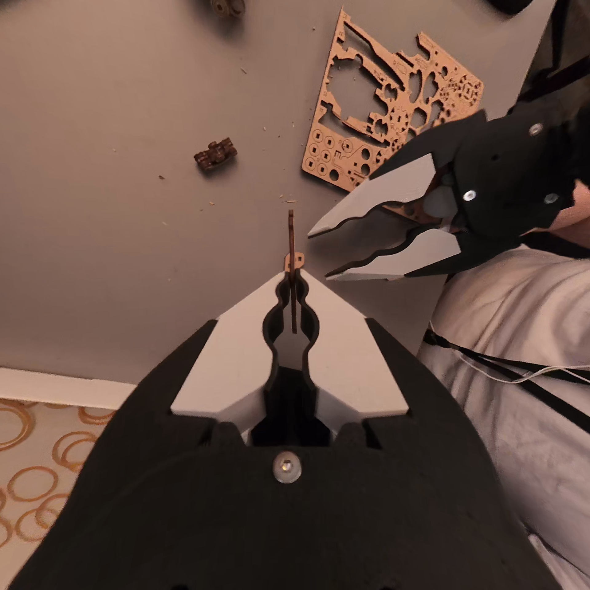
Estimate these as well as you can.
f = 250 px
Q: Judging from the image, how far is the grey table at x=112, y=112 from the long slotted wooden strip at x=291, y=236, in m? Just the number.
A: 0.156
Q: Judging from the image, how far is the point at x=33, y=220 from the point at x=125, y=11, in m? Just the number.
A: 0.152
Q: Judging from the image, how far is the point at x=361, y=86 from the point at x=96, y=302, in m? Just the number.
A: 0.292
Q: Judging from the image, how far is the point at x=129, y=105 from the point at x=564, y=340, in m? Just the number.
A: 0.430
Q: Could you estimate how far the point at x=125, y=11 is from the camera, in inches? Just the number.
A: 6.5
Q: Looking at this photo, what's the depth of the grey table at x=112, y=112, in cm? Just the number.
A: 17.0
